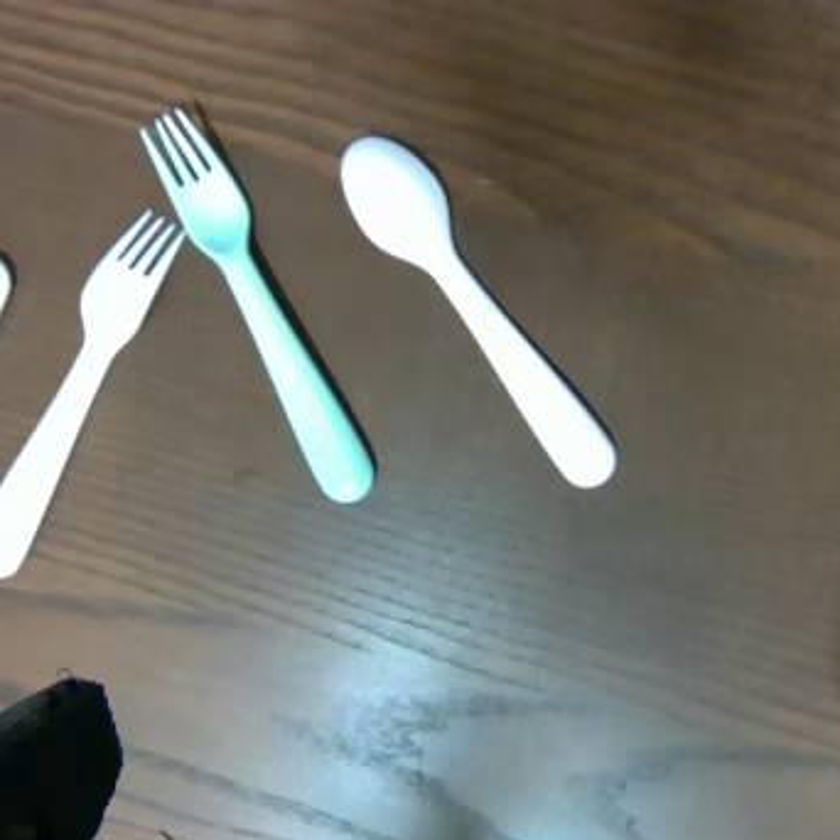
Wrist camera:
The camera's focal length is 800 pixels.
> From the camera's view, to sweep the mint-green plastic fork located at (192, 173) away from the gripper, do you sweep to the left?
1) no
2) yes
2
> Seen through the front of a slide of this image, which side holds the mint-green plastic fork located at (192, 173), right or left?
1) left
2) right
1
